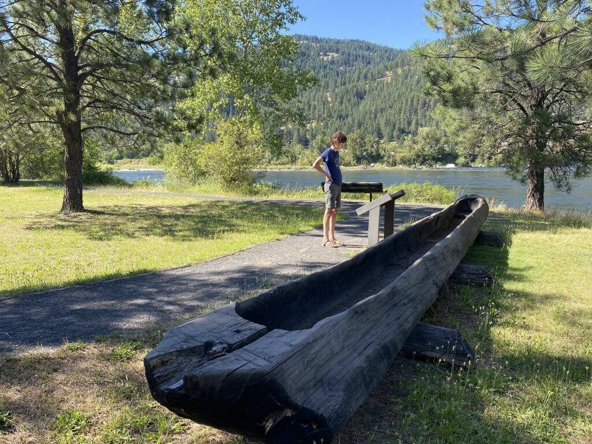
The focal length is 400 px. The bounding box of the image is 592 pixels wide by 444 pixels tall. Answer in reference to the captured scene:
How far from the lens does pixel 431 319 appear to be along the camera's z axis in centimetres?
363

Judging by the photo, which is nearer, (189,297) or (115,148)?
(189,297)

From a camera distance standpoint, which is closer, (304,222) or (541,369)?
(541,369)

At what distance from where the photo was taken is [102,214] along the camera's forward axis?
398 inches

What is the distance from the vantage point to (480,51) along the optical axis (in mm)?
7688

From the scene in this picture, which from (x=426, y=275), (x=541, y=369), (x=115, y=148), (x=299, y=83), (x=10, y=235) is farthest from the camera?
(x=299, y=83)

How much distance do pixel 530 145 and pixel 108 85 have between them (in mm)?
10461

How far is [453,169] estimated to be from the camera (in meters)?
68.6

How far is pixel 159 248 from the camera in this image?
6680 mm

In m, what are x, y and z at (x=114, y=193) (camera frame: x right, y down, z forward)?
(-7.36, -1.16, 16.42)

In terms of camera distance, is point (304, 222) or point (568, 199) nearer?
point (304, 222)

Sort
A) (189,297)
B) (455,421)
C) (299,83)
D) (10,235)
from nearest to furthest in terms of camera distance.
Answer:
(455,421) → (189,297) → (10,235) → (299,83)

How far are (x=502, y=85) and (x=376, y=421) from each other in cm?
1112

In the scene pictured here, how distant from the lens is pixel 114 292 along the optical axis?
14.6 feet

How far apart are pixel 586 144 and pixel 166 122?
992 centimetres

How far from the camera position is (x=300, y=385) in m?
1.67

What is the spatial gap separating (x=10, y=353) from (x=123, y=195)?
13.5m

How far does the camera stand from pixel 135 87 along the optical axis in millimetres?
8883

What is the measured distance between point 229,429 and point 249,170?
16.9 meters

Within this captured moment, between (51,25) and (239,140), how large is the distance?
10195 mm

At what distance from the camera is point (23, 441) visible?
1962 mm

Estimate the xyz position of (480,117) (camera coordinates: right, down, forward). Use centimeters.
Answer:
(530, -300, 1160)

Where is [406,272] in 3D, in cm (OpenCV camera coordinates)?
(83, 38, 304)
